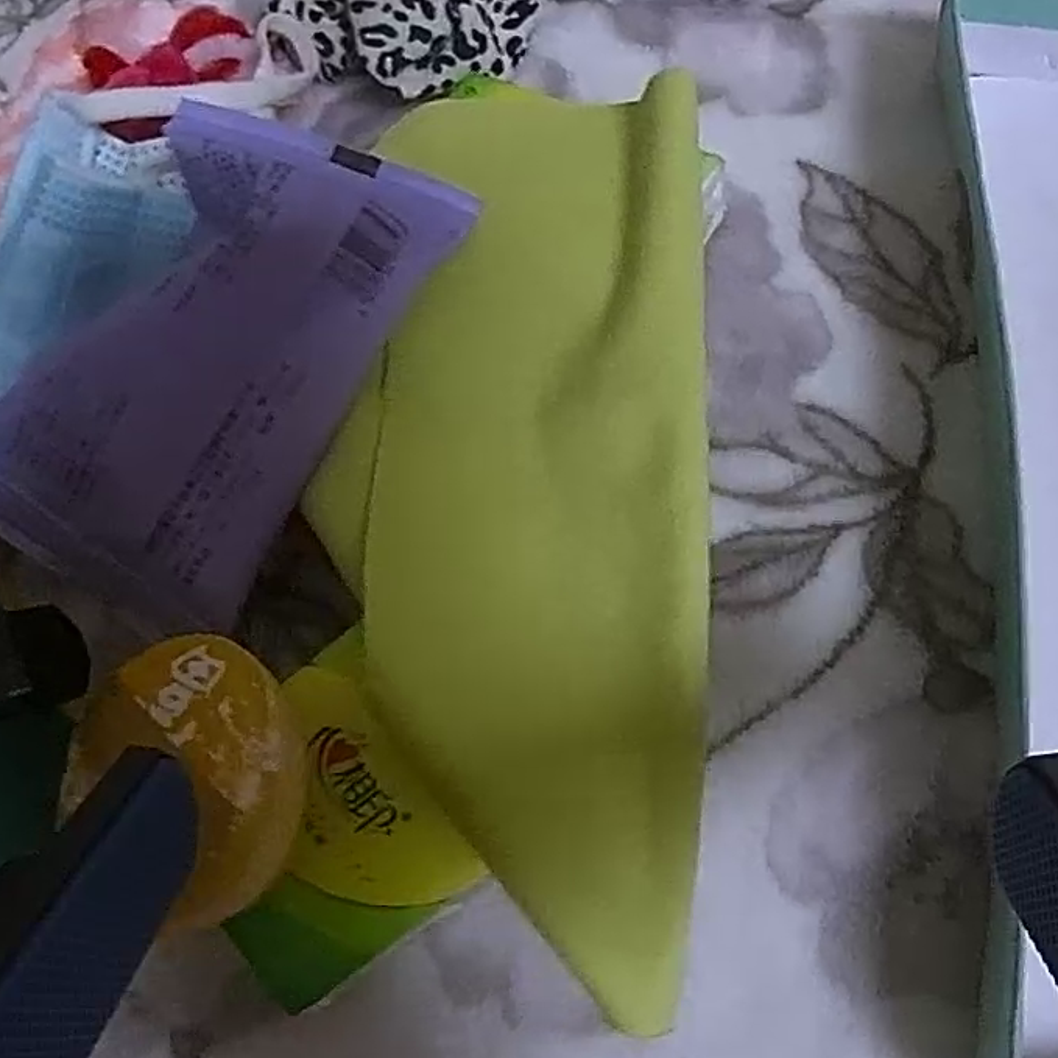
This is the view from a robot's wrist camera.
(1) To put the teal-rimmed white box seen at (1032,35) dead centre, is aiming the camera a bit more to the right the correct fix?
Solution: Yes
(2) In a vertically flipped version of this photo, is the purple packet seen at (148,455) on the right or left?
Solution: Left
